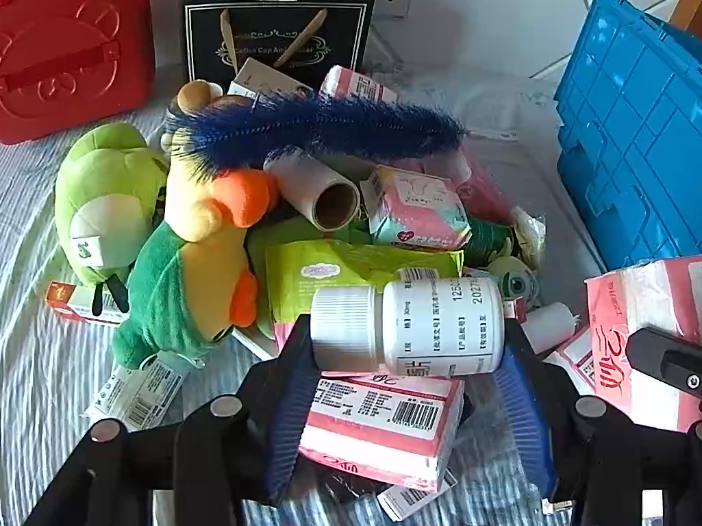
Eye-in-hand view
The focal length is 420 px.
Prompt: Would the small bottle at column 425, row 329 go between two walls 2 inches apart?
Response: yes

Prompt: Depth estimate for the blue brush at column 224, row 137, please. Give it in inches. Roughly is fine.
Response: 11 inches

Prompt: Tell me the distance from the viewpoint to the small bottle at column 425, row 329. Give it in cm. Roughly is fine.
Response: 10 centimetres

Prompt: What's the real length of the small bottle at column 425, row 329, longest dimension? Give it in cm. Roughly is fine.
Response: 5 centimetres

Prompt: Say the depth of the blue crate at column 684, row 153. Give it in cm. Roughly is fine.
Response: 35 centimetres

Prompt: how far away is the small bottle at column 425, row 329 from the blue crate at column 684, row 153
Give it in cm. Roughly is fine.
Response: 38 centimetres

